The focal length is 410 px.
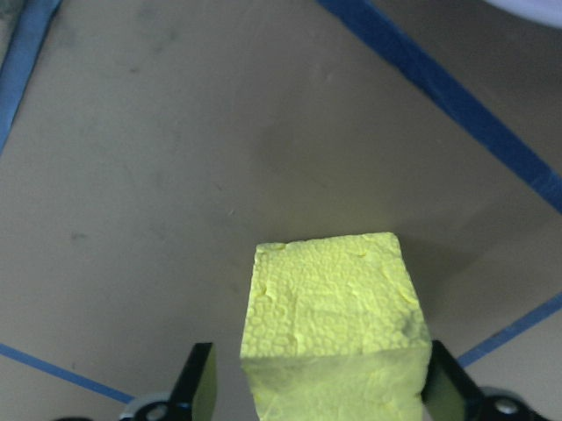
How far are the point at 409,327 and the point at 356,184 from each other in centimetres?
5.8

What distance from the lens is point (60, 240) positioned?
178mm

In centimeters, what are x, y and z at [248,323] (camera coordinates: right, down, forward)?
(-1.3, 3.9, 13.8)

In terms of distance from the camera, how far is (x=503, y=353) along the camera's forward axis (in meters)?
0.213

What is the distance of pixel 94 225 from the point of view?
0.173 meters

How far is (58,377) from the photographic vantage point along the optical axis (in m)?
0.233

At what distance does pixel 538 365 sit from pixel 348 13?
0.208m

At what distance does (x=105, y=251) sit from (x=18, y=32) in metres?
0.092

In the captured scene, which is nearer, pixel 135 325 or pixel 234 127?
pixel 234 127

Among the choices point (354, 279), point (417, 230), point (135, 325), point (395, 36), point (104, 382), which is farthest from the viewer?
point (104, 382)

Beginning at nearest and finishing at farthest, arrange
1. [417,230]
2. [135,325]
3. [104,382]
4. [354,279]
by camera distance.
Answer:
[354,279] → [417,230] → [135,325] → [104,382]

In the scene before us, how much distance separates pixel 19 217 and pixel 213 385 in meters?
0.109

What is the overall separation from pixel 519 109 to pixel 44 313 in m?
0.230

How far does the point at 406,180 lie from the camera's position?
0.519 ft

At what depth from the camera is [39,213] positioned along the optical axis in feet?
0.559

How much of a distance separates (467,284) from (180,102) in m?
0.148

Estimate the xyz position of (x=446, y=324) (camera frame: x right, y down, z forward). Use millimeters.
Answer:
(80, 58, 202)

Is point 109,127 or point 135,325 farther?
point 135,325

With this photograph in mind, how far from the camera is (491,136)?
0.148m

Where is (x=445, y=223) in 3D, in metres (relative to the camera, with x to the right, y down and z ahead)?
(0.066, 0.006, 0.169)

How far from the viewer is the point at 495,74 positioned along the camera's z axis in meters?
0.136

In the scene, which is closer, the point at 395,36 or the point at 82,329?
the point at 395,36

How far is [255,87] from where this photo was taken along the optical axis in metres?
0.140
